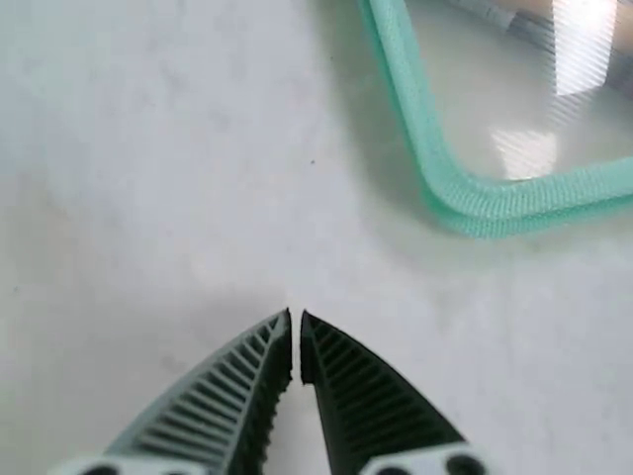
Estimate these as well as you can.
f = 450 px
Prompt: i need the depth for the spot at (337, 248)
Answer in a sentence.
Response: I'd say 18.5 centimeters.

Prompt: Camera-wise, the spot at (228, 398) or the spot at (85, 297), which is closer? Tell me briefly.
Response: Looks like the spot at (228, 398).

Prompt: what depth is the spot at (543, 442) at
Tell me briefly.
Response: Maybe 17.5 centimeters.

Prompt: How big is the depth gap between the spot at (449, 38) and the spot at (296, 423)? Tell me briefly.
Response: Roughly 2.9 centimeters.

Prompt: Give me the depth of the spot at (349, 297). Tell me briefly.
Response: Looks like 18.2 centimeters.

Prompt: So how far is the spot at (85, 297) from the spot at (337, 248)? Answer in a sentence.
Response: They're about 10.5 centimeters apart.

